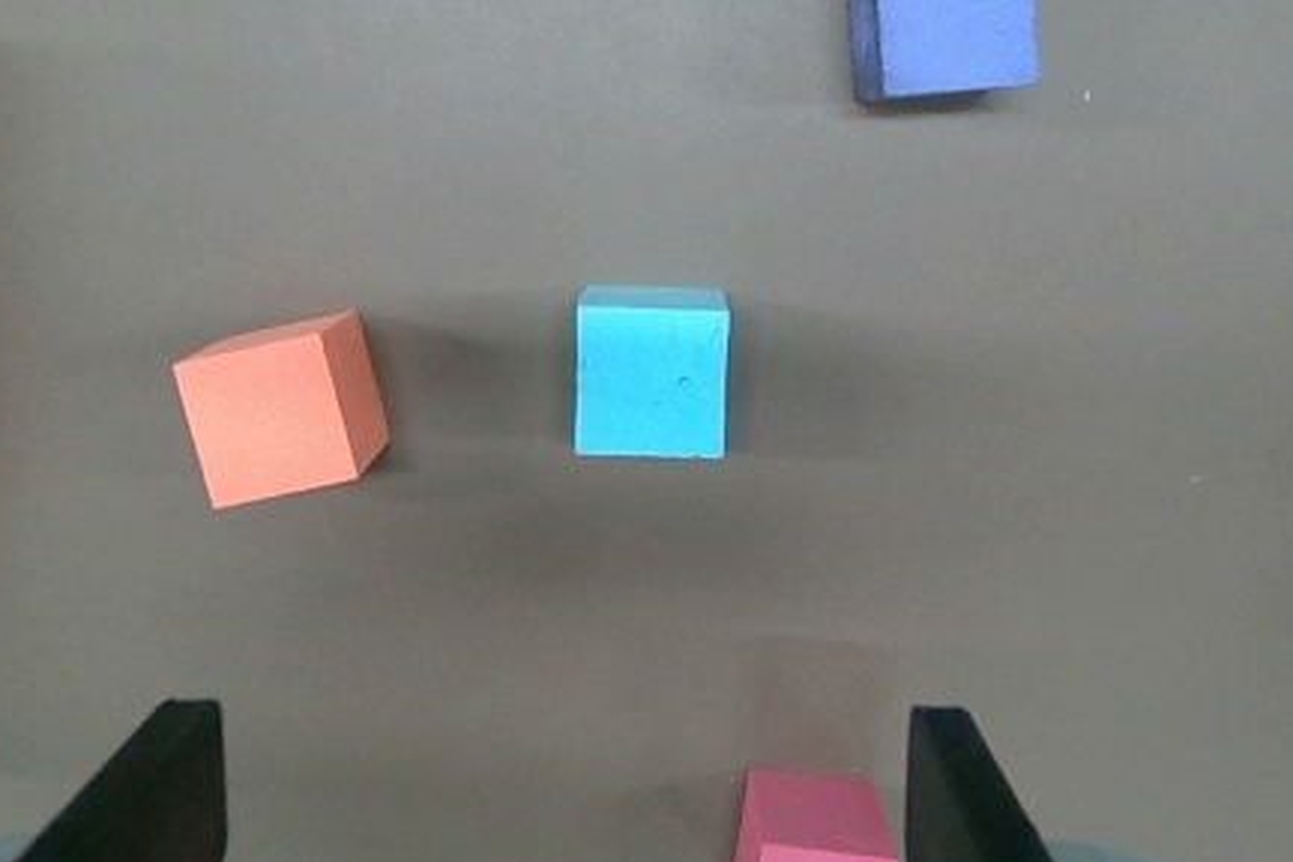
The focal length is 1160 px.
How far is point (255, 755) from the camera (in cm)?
53.5
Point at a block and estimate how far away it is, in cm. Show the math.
Pixel: (285, 399)
Opposite edges: (263, 329), (303, 489)
Span in the image = sqrt((303 - 263)^2 + (489 - 329)^2) = 165 px
True span ≈ 6.4 cm
Depth = focal length * true span / span in the image = 1160 * 6.4 / 165 = 45.0 cm
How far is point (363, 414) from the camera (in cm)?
47.8
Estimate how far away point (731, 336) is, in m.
0.507
